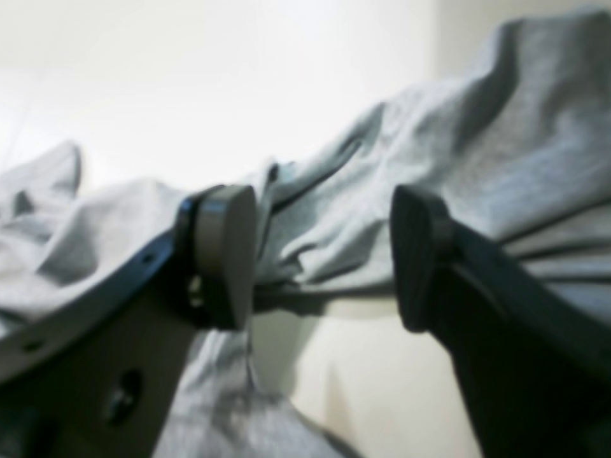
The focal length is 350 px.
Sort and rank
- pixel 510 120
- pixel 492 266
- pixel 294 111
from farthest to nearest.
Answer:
pixel 294 111 → pixel 510 120 → pixel 492 266

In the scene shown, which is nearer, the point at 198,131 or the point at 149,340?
the point at 149,340

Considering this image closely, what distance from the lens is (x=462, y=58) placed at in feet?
0.78

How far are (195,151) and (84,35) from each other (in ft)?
0.72

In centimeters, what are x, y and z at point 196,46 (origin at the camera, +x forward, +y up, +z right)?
(31.9, 16.5, -9.8)

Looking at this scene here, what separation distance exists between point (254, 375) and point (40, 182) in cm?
27.0

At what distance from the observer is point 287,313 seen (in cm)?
22.7

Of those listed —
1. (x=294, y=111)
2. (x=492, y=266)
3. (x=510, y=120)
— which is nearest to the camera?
(x=492, y=266)

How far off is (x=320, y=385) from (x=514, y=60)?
220 millimetres

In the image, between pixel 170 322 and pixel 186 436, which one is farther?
pixel 186 436

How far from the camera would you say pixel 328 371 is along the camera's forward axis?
209 mm

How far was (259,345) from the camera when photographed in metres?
0.23

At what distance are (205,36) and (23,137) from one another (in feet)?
0.69

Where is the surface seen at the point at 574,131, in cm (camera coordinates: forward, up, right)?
(18.0, 5.2, 14.5)

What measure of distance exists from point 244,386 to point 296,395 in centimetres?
3.3

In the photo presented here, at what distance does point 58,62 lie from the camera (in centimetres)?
37.4

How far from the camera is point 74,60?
0.37 meters

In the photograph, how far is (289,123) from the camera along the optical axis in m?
0.27

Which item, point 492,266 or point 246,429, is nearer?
point 492,266

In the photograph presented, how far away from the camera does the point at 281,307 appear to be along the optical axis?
0.23 meters

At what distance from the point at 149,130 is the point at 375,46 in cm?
20.0

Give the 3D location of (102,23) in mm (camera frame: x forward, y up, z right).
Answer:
(371, 214, -211)

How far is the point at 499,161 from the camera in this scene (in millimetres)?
192
